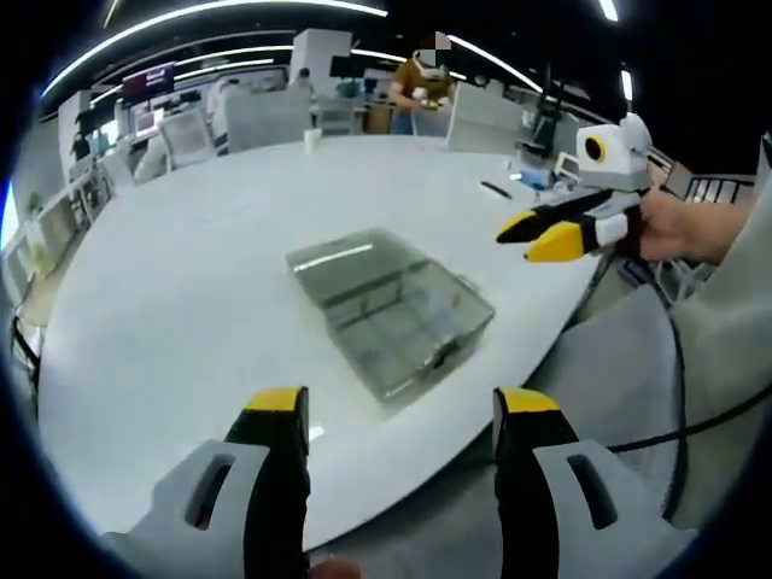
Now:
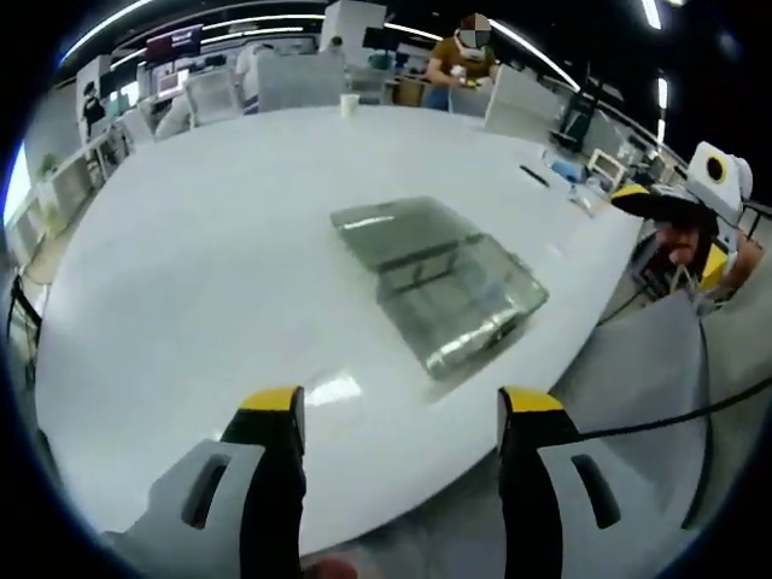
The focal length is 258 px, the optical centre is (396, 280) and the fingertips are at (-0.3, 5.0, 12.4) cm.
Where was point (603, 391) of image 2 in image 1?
[575, 401]
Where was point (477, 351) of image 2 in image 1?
[424, 373]
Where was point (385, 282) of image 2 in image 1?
[331, 317]
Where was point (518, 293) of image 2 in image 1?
[465, 314]
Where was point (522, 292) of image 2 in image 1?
[469, 312]
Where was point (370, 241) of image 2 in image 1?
[320, 279]
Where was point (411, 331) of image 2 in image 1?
[360, 360]
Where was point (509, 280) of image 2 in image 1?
[457, 302]
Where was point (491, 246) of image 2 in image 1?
[437, 271]
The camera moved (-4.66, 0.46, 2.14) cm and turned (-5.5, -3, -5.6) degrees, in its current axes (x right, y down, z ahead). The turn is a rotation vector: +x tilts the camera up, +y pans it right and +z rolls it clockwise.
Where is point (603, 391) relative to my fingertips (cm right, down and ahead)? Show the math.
Same point in image 1: (575, 401)
Lens distortion: too large to triangulate
Estimated depth ≈ 19.4 cm
Right of the camera ≈ 22.9 cm
Down from the camera ≈ 12.3 cm
From the fingertips = (right, down, depth) − fingertips = (22.9, 12.3, 19.4) − (-0.3, 5.0, 12.4) = (23.2, 7.3, 7.0) cm
Between the fingers? no
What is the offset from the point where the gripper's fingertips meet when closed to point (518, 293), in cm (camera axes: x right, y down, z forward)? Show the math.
Same point in image 1: (465, 314)
Lens distortion: too large to triangulate
Estimated depth ≈ 29.2 cm
Right of the camera ≈ 15.0 cm
Down from the camera ≈ 1.6 cm
From the fingertips = (right, down, depth) − fingertips = (15.0, 1.6, 29.2) − (-0.3, 5.0, 12.4) = (15.3, -3.4, 16.8) cm
Between the fingers? no
